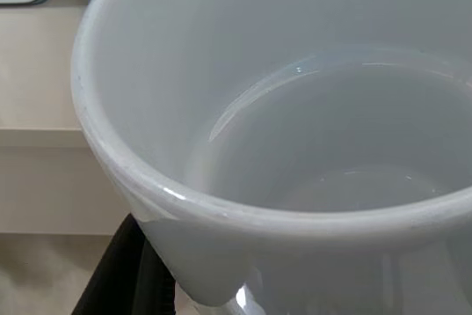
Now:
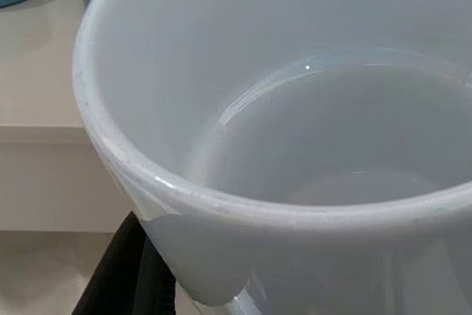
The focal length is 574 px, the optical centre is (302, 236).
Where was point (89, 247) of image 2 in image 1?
hidden
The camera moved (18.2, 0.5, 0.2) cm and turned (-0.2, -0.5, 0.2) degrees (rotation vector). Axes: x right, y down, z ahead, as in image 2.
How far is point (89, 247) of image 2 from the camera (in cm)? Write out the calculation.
Match in image 1: hidden, so can't triangulate
Depth by eye ≈ 69.9 cm
